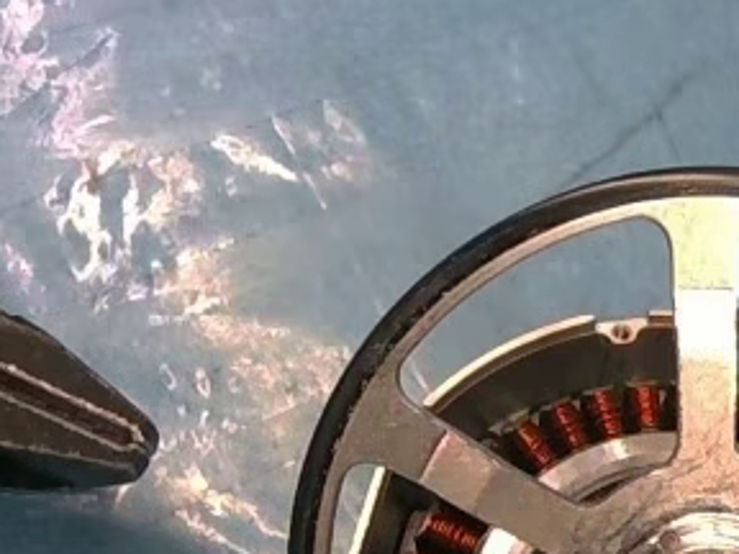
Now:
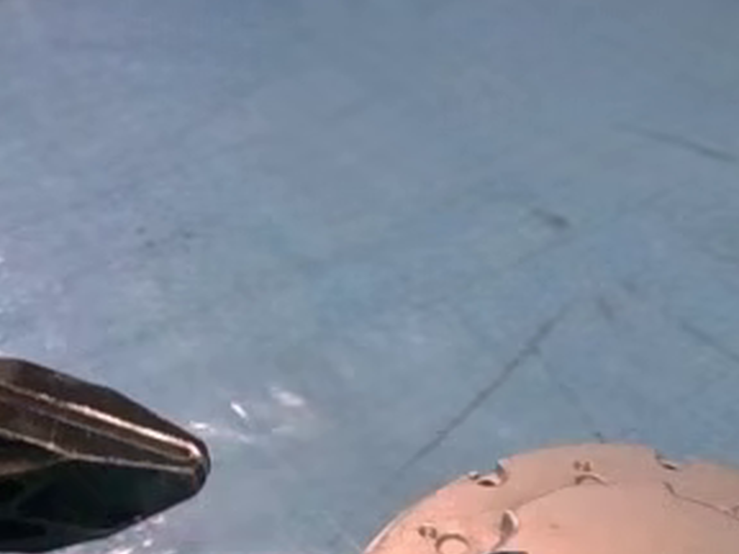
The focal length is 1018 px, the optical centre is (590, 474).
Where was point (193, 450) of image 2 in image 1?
moved
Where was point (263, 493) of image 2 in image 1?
[300, 251]
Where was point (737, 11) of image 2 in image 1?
out of view
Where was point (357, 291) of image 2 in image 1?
out of view
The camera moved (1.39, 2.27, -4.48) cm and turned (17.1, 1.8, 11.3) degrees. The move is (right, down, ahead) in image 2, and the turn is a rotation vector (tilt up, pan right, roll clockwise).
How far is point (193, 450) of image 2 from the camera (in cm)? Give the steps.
In image 1: it moved, so can't triangulate
Depth: about 16.4 cm
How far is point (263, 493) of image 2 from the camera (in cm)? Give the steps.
In image 1: (300, 251)
Lens distortion: small
With the camera's turn undone = (300, 251) rotated by (-17.1, -1.8, -11.3) degrees = (261, 620)
Shift in y = 620 - 493 = 127 px
Pixels from centre = 620 - 474 = 146 px
Depth = (focal length * move down - pixels from centre * move ahead) / shift = (1018 * 2.27 - 146 * (-4.48)) / 127 = (2310.86 - (-654.08)) / 127 = 2964.94 / 127 = 23.3 cm
